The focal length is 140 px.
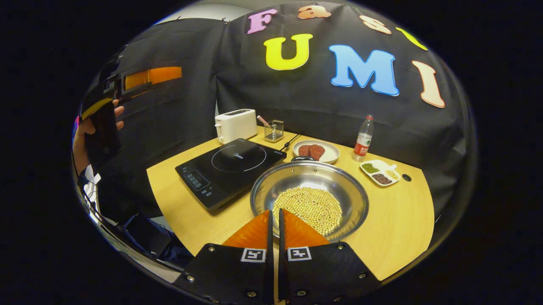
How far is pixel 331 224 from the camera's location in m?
0.250

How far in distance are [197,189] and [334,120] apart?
0.694 m

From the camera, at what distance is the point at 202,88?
38.69 inches

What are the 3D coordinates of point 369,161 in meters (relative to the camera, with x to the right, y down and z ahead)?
(0.419, 0.026, 0.476)

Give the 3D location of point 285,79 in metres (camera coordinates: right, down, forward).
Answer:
(0.076, -0.508, 0.677)

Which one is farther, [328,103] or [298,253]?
[328,103]

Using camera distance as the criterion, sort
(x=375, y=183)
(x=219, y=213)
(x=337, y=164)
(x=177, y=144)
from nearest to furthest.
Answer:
(x=219, y=213)
(x=375, y=183)
(x=337, y=164)
(x=177, y=144)

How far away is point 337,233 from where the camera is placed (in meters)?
0.207

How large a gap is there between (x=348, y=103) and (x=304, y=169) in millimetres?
478

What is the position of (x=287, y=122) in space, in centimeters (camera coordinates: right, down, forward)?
(9.3, -23.5, 80.9)

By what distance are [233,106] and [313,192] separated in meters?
0.970

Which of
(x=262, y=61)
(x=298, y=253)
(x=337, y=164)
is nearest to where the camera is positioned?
(x=298, y=253)

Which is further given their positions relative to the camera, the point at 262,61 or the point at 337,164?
the point at 262,61

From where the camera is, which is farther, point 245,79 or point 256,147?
point 245,79

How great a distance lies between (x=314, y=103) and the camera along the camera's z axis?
0.657 m

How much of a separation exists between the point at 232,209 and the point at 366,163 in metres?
0.533

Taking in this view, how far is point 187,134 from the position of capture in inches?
40.89

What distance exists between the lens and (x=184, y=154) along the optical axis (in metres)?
0.573

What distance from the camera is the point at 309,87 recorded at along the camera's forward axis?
0.628m

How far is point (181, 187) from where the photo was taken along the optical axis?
363 mm

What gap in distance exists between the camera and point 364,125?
0.453 metres

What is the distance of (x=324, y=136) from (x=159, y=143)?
123.1 centimetres

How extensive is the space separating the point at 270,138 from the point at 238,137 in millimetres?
164
